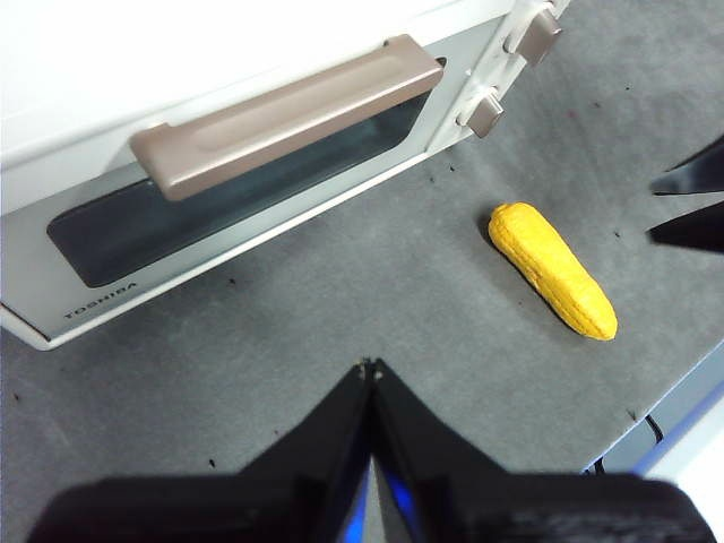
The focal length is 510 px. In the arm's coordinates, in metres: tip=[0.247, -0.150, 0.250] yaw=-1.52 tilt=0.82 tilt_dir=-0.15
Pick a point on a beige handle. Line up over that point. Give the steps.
Beige handle: pixel (189, 157)
Spot straight below the gripper: (296, 471)
Gap right in the picture: about -0.059 m
Gap up in the picture: about 0.092 m
Picture right, in the arm's axes = (cos(yaw), sin(yaw)) = (cos(-1.52), sin(-1.52)) = (0.051, -0.999)
Picture up, in the arm's axes = (-sin(yaw), cos(yaw)) = (0.999, 0.051)
Move = gap right * picture right + gap up * picture up = -0.059 * (0.051, -0.999) + 0.092 * (0.999, 0.051) = (0.089, 0.064) m
Goal = tip + move = (0.247, -0.150) + (0.089, 0.064) = (0.336, -0.086) m
Length of the move = sqrt(0.089^2 + 0.064^2) = 0.110 m
Lined up already (within 0.02 m)? 0.110 >= 0.02, so no
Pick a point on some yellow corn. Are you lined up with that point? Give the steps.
Yellow corn: pixel (522, 232)
Spot straight below the gripper: (296, 471)
Gap right in the picture: about 0.167 m
Gap up in the picture: about 0.180 m
Picture right, in the arm's axes = (cos(yaw), sin(yaw)) = (cos(-1.52), sin(-1.52)) = (0.051, -0.999)
Picture up, in the arm's axes = (-sin(yaw), cos(yaw)) = (0.999, 0.051)
Move = gap right * picture right + gap up * picture up = 0.167 * (0.051, -0.999) + 0.180 * (0.999, 0.051) = (0.188, -0.158) m
Goal = tip + move = (0.247, -0.150) + (0.188, -0.158) = (0.435, -0.308) m
Length of the move = sqrt(0.188^2 + (-0.158)^2) = 0.246 m
Lined up (within 0.02 m)? 0.246 >= 0.02, so no
